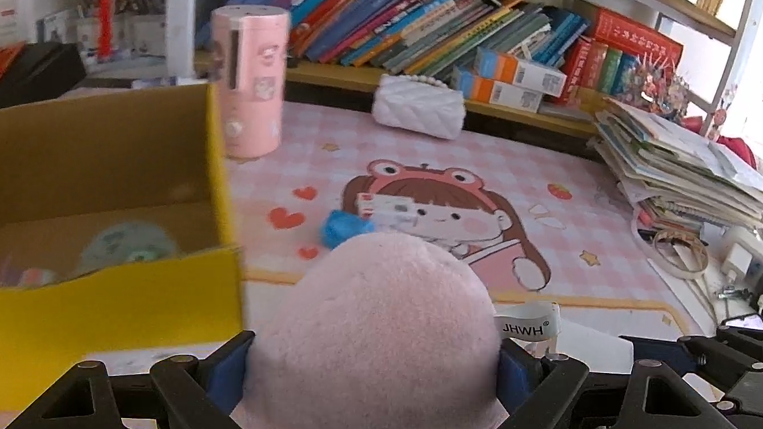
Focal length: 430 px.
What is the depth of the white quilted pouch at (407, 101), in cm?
57.2
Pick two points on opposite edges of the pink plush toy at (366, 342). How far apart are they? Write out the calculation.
Real size ≈ 7.3 cm
Edges: (250, 349), (500, 336)
Size in pixels = √((500 − 250)² + (349 − 336)²) = 250 px
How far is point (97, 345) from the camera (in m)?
0.175
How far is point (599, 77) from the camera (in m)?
0.709
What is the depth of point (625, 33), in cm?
61.8
